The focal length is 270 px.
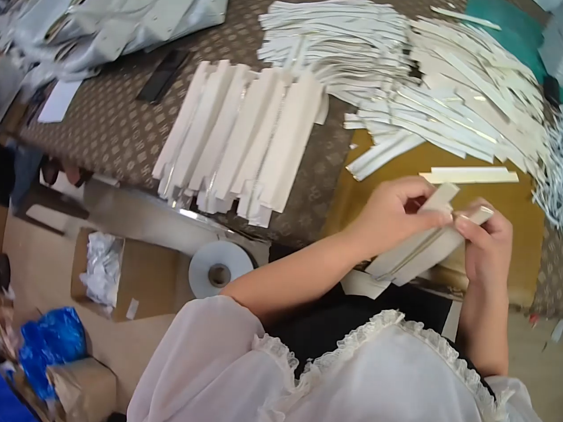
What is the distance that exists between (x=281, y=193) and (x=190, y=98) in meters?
0.24

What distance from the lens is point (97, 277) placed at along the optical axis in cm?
96.8

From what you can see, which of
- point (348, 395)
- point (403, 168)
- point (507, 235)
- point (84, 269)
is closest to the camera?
point (348, 395)

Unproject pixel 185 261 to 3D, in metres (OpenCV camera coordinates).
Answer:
(-0.460, 0.238, 1.238)

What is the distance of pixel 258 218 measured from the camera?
0.42m

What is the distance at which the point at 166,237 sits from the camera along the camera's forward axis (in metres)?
1.23

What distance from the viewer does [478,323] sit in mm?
262

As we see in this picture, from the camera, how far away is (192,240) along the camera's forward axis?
124.8 centimetres

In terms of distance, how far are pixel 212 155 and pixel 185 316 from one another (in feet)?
0.88

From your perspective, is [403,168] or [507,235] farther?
[403,168]

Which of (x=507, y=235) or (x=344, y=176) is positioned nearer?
(x=507, y=235)

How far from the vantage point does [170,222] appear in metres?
1.23

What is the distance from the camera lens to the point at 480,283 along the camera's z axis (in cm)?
26.0

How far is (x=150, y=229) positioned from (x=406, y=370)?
4.184 feet

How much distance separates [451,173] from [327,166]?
0.22 meters

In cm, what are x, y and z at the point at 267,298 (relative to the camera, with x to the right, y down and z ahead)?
(-1.9, 10.6, 31.8)

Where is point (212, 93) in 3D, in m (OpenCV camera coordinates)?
(-0.122, -0.201, 0.429)

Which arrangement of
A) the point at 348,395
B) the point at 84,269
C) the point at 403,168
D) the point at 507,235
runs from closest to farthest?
the point at 348,395 → the point at 507,235 → the point at 403,168 → the point at 84,269

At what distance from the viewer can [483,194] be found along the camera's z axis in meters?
0.40

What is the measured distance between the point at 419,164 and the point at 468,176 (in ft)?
0.33

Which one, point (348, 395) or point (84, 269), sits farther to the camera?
point (84, 269)

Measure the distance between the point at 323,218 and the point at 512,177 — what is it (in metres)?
0.39

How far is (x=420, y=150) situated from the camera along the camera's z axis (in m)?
0.42
